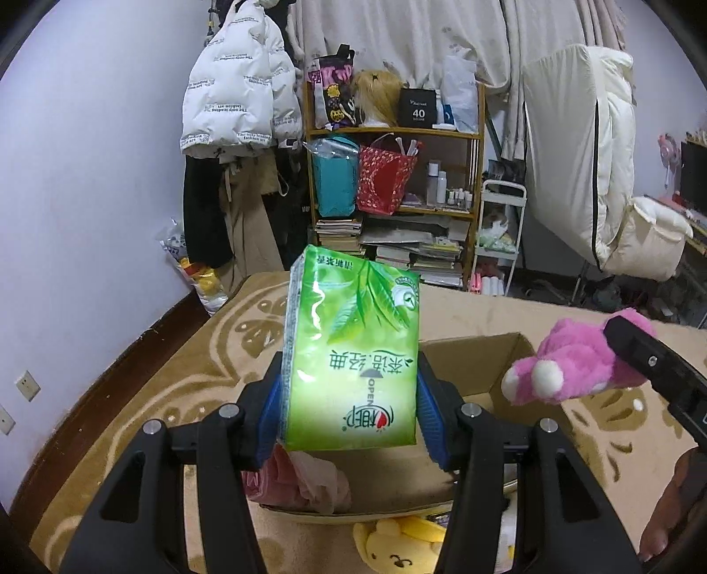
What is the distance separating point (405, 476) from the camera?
0.748 feet

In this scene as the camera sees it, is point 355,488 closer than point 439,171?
Yes

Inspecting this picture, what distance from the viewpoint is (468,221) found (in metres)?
1.061

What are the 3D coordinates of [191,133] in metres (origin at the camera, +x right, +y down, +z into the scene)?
(-0.463, -0.455, 0.605)

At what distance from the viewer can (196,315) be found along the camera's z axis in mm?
1229

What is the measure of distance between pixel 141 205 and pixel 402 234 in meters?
1.127

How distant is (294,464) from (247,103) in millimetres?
897

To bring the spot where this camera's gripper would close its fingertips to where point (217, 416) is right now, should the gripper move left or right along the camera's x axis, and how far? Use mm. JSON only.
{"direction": "left", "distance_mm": 40}

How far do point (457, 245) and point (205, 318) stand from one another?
50.48 inches

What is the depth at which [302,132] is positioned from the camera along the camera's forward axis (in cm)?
91.4

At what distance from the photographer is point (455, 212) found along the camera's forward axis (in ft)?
3.342

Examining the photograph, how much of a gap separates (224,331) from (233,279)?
74.4 cm

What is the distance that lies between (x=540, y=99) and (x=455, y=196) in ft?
1.917

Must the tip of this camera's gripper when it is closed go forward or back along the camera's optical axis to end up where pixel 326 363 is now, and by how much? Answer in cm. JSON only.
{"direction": "back", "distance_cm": 4.3}

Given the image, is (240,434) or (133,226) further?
(133,226)

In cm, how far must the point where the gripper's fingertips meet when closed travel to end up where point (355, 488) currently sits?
18.8

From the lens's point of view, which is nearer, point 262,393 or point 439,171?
point 262,393

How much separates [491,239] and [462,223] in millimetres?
145

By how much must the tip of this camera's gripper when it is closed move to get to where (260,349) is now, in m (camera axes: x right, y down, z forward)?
(-0.142, 0.063, 0.283)

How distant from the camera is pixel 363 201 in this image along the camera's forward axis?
3.325ft

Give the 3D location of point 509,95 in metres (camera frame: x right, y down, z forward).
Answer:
(0.710, -0.855, 0.823)

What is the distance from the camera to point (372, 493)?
0.702ft

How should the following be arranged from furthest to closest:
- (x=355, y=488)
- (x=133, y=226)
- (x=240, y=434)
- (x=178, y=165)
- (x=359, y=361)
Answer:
(x=178, y=165) > (x=133, y=226) > (x=355, y=488) > (x=359, y=361) > (x=240, y=434)

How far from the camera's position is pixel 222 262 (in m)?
1.063

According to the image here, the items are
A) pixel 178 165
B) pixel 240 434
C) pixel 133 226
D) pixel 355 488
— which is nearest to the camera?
pixel 240 434

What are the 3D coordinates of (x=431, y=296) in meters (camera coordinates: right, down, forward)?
(0.163, 0.016, 0.526)

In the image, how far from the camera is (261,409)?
0.076 m
